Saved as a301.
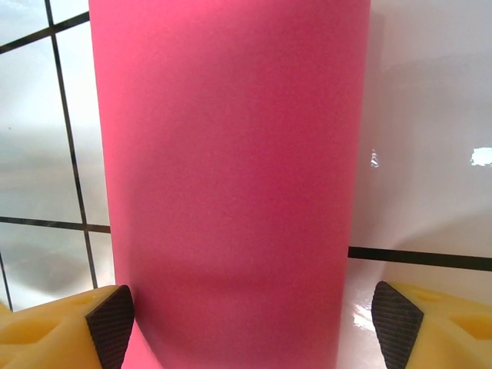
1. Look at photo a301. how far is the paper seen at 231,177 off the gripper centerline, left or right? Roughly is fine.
Relative to the jaws, the side-to-side position of the paper seen at 231,177 is 6 mm left.
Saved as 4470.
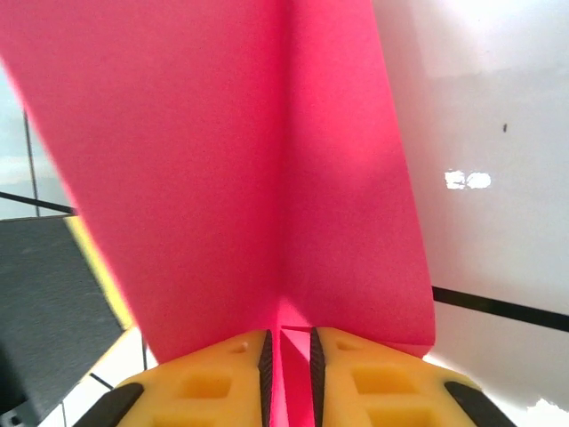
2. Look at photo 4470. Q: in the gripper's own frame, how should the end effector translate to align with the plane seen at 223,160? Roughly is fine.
The horizontal and vertical correction to target the plane seen at 223,160 is 17 mm left and 46 mm up.
